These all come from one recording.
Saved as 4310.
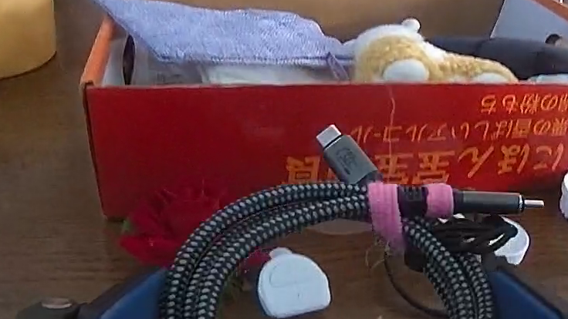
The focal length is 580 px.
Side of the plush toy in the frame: right.
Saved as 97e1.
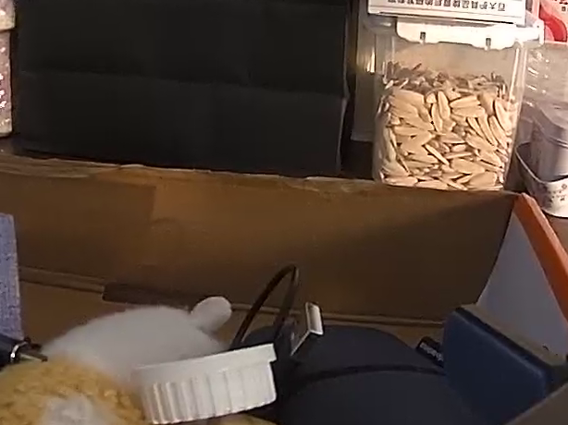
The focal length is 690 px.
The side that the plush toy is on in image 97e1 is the left.
